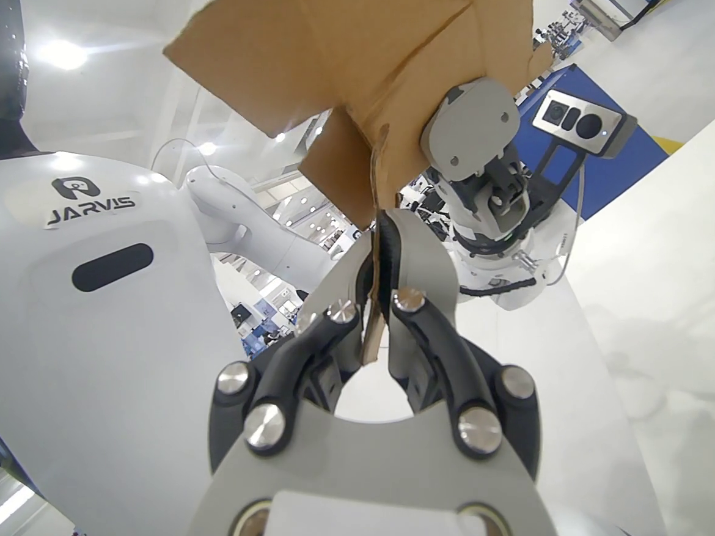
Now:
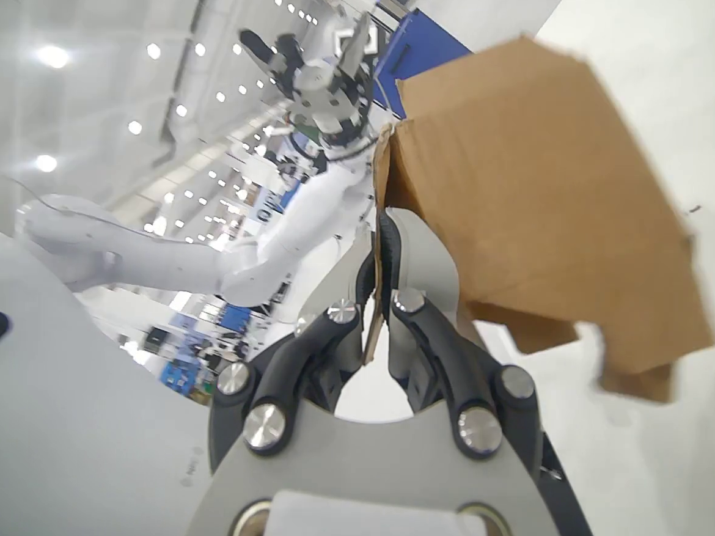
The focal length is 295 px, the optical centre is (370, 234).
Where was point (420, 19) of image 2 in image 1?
[575, 74]
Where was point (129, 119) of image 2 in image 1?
[280, 129]
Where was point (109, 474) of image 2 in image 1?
[179, 432]
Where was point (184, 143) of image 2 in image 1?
hidden
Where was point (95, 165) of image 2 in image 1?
[241, 161]
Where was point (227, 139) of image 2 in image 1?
hidden
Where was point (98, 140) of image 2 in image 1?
[250, 142]
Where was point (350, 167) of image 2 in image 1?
hidden
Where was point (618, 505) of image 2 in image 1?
out of view
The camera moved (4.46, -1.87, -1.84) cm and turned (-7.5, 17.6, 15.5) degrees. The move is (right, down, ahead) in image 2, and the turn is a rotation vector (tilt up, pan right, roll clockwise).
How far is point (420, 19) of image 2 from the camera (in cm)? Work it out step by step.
Match in image 1: (575, 74)
Lens distortion: too large to triangulate
Estimated depth: about 123.0 cm
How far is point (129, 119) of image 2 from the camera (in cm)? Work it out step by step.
Match in image 1: (280, 129)
Lens distortion: too large to triangulate
Estimated depth: about 468.4 cm
